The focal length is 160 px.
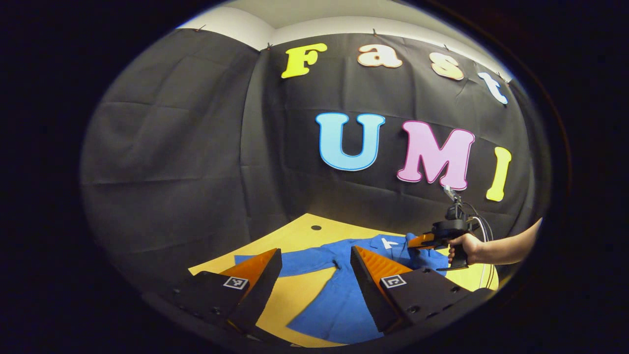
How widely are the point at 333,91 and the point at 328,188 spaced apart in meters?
0.550

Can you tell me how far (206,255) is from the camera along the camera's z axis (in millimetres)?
606

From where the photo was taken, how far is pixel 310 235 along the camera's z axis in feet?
2.047

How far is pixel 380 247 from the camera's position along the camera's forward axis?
0.521 metres

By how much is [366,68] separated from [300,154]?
0.614 metres

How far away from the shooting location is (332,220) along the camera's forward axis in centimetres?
82.1

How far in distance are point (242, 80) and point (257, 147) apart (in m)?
0.509

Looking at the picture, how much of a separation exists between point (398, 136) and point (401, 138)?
0.056 feet

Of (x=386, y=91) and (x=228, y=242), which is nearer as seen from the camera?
(x=386, y=91)

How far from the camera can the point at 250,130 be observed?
2.641 ft

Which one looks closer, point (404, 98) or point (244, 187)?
point (404, 98)

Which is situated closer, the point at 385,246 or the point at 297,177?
the point at 385,246

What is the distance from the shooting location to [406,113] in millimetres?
513

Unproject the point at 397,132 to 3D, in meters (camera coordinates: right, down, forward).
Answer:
(0.346, -0.234, 0.559)

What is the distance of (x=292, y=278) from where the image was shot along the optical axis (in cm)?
37.1

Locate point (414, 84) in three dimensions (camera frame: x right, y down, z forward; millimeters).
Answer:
(434, -480, 444)

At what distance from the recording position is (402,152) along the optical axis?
1.882ft

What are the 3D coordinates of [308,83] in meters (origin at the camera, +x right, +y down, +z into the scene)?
(-0.030, -0.581, 0.669)

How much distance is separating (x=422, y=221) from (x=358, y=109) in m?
0.656

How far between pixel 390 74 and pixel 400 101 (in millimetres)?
159

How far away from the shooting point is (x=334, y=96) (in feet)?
2.077
